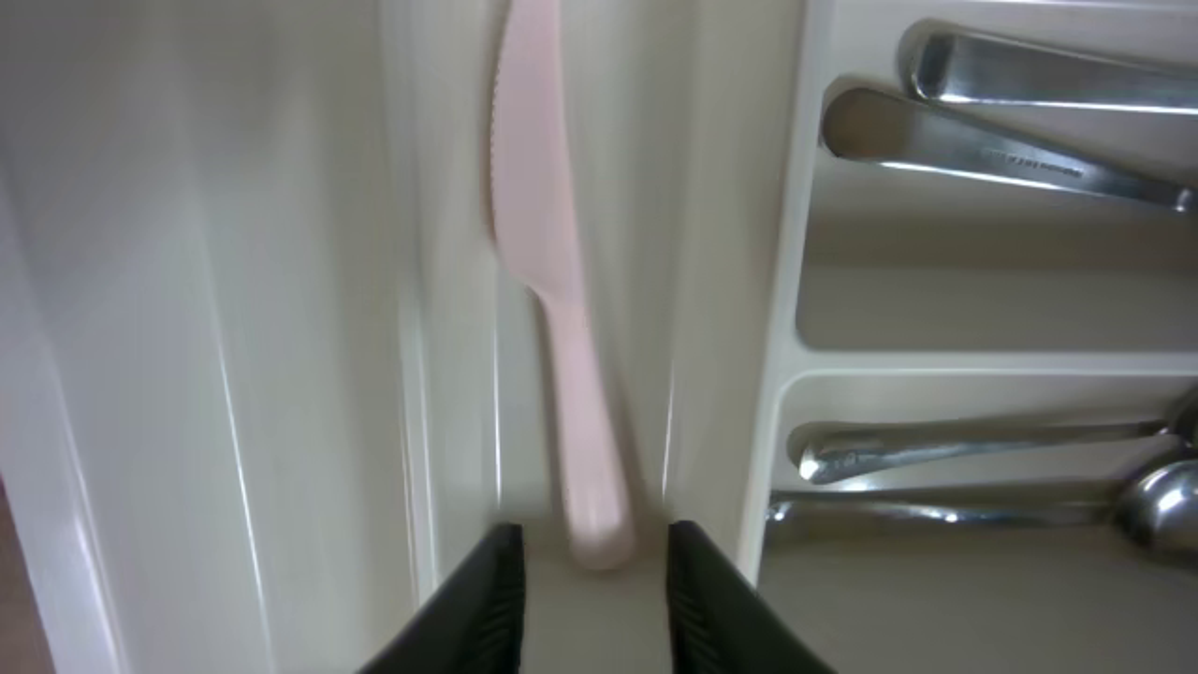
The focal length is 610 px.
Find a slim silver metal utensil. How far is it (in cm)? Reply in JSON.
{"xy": [970, 66], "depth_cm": 16.7}
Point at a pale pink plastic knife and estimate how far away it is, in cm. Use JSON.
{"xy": [530, 150], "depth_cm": 16.6}
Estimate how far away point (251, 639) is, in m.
0.208
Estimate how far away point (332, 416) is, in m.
0.187
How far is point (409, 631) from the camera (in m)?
0.062
